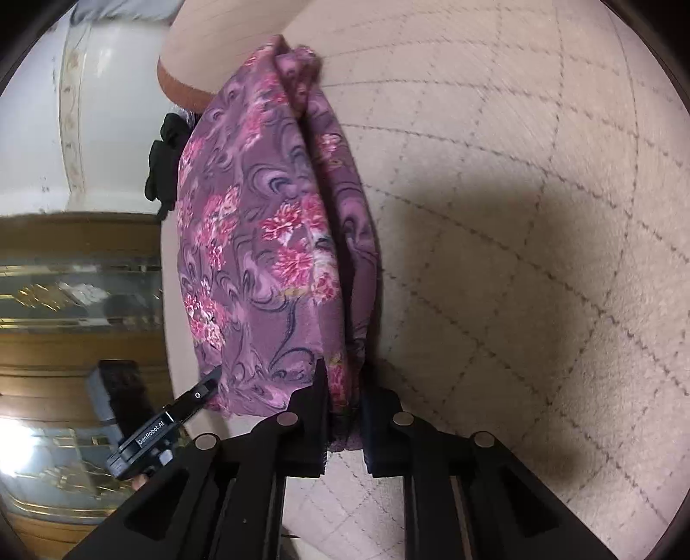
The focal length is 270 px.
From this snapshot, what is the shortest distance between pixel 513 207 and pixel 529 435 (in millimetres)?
76

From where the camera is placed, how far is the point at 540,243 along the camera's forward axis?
2.48 inches

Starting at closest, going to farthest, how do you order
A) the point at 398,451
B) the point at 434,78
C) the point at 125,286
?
the point at 398,451
the point at 434,78
the point at 125,286

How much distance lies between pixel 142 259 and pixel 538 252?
1.329 m

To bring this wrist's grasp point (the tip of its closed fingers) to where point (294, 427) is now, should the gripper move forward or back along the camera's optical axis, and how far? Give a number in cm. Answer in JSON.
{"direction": "back", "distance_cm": 6.1}

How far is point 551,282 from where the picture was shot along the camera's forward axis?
61 millimetres

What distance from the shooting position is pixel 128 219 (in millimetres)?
900

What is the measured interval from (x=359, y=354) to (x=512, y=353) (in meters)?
0.058

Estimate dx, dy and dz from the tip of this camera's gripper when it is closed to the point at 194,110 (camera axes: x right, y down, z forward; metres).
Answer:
(-0.307, -0.425, 0.255)

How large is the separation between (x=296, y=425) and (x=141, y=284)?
48.87 inches

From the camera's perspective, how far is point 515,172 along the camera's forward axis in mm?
66

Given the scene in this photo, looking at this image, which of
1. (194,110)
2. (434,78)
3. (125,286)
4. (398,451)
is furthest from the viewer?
(125,286)

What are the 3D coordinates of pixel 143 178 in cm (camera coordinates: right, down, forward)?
(-86.2, -52.1, 82.6)

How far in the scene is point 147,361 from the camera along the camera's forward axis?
0.892 metres

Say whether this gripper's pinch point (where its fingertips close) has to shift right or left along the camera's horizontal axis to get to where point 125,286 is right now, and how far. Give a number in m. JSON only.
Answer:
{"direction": "left", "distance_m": 0.955}

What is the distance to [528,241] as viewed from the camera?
66mm

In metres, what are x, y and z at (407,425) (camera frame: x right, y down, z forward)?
(0.019, 0.037, 0.067)

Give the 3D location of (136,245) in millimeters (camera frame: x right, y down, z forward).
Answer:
(-952, -240, 937)

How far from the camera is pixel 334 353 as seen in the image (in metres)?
0.092

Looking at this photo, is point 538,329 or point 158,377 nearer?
point 538,329

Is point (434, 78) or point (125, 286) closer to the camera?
point (434, 78)

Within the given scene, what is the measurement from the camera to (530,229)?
0.065m

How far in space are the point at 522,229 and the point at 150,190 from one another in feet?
2.228

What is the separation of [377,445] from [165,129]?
64.1 cm

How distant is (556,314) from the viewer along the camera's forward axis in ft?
0.195

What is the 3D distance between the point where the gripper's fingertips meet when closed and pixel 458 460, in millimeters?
79

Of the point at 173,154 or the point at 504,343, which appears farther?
the point at 173,154
